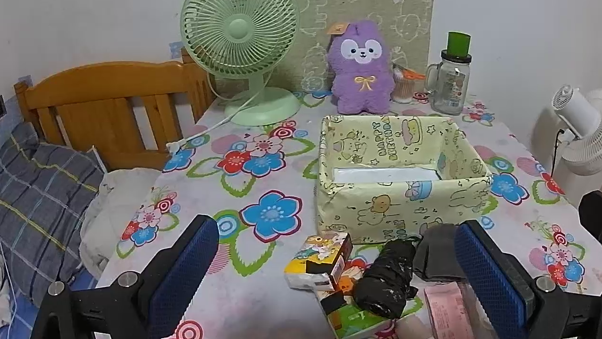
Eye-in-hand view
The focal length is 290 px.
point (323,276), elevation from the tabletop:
4.3 cm
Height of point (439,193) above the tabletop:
8.4 cm
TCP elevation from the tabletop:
19.0 cm
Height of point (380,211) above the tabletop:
6.3 cm
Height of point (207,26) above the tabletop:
21.7 cm
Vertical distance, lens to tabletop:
28.7 cm
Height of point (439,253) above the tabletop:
3.6 cm
